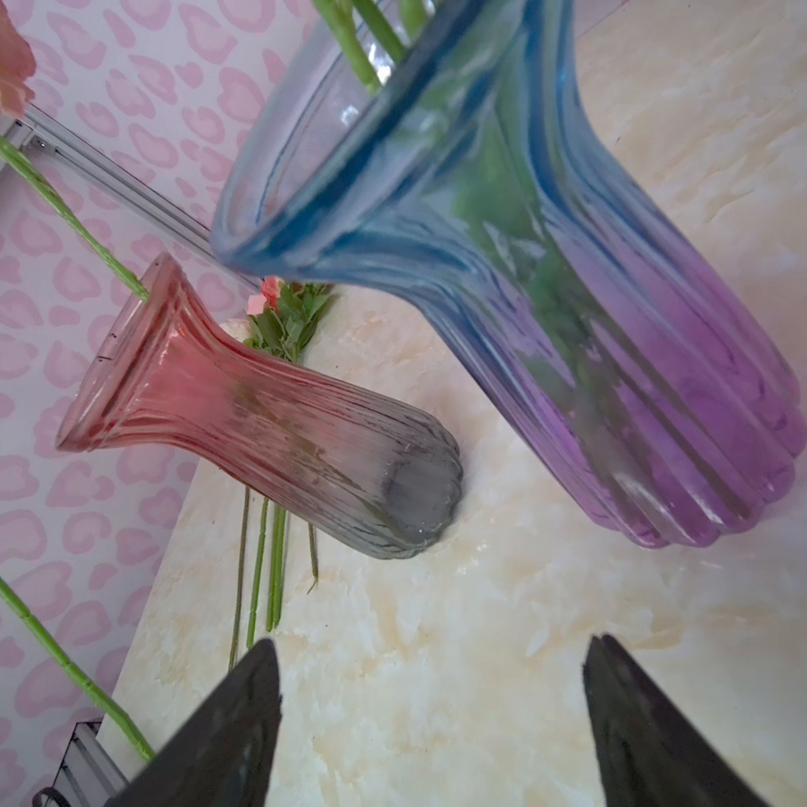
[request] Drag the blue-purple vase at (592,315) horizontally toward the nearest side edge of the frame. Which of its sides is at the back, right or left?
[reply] left
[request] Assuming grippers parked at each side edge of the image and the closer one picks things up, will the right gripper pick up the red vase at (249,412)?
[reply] no
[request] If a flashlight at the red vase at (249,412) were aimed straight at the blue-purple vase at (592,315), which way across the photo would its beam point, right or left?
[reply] right
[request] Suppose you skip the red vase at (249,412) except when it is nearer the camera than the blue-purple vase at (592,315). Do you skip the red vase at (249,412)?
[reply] yes
